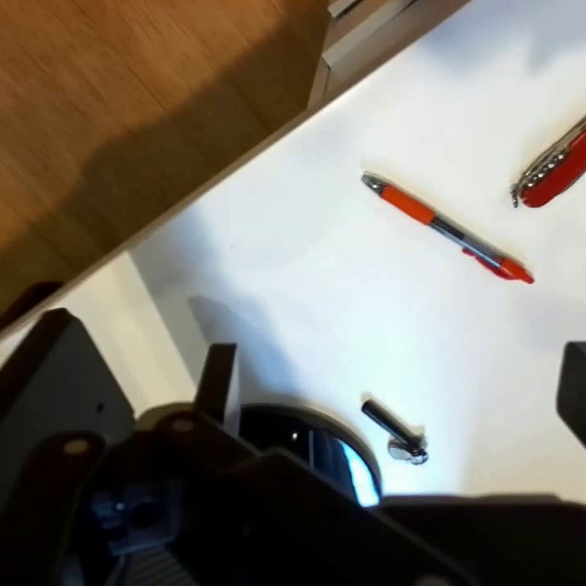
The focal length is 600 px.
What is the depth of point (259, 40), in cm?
108.3
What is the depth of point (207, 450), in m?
0.108
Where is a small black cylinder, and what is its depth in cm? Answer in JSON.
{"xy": [389, 426], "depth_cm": 50.5}
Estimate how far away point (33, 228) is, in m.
1.333
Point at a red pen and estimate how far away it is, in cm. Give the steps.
Position in the image: (450, 228)
Opposite edges: (361, 178), (532, 282)
Size in the image = √((532 - 361)² + (282 - 178)²) = 200 px
Real size ≈ 14.2 cm
Depth = focal length · real size / size in the image = 600 · 14.2 / 200 = 42.6 cm
